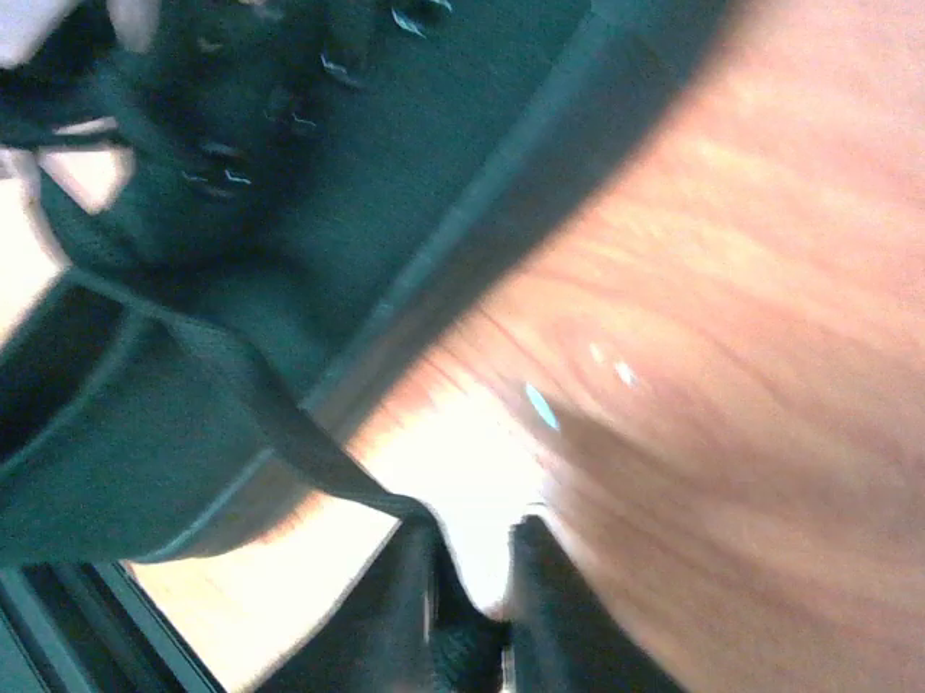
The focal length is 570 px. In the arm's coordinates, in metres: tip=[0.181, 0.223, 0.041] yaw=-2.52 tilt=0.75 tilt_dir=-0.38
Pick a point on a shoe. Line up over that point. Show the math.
Shoe: at (344, 169)
Going straight down, the gripper lands at: (537, 520)
Error right in the image: about -0.020 m
Error up in the image: about 0.068 m
Image right, in the arm's axes = (cos(yaw), sin(yaw)) = (cos(-2.52), sin(-2.52)) = (-0.813, -0.582)
Image up, in the arm's axes = (-sin(yaw), cos(yaw)) = (0.582, -0.813)
Move = error right * image right + error up * image up = -0.020 * (-0.813, -0.582) + 0.068 * (0.582, -0.813) = (0.056, -0.044) m
New position = tip + move = (0.181, 0.223) + (0.056, -0.044) = (0.237, 0.179) m
Length of the move = sqrt(0.056^2 + (-0.044)^2) = 0.071 m
Lined up already (within 0.02 m)? 0.071 >= 0.02, so no
